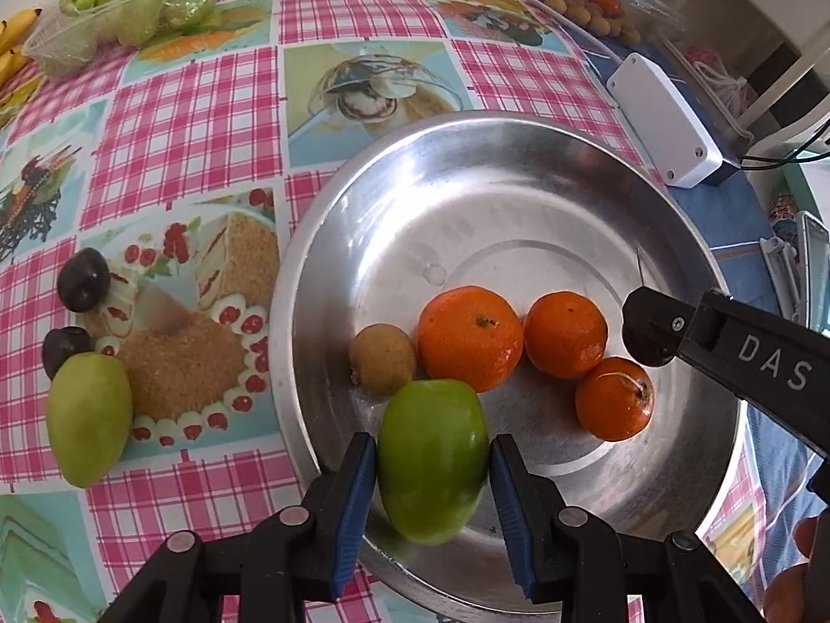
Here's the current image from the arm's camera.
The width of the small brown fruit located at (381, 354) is 24 mm.
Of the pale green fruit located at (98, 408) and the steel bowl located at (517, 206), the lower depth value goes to the pale green fruit.
